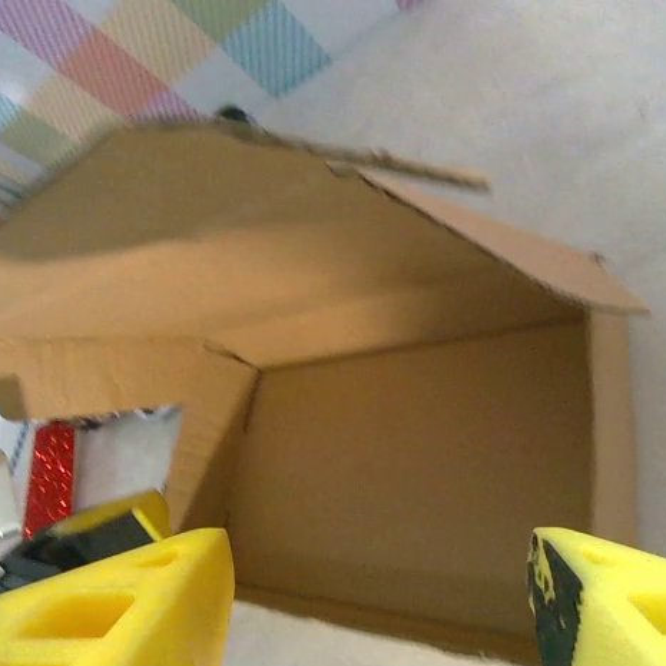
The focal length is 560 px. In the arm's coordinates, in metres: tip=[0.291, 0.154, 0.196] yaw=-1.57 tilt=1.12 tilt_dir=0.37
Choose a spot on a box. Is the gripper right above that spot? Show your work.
Box: pixel (394, 365)
Where the gripper would land: (661, 625)
Error right in the image ≈ -0.115 m
Error up in the image ≈ 0.151 m
Image right, in the arm's axes = (cos(yaw), sin(yaw)) = (cos(-1.57), sin(-1.57)) = (0.001, -1.000)
Image up, in the arm's axes = (-sin(yaw), cos(yaw)) = (1.000, 0.001)
Move = error right × image right + error up × image up = -0.115 × (0.001, -1.000) + 0.151 × (1.000, 0.001) = (0.151, 0.115) m
Goal = tip + move = (0.291, 0.154) + (0.151, 0.115) = (0.442, 0.269) m
Length of the move = √(0.151² + 0.115²) = 0.190 m
Lined up (within 0.02 m)? 0.190 ≥ 0.02, so no
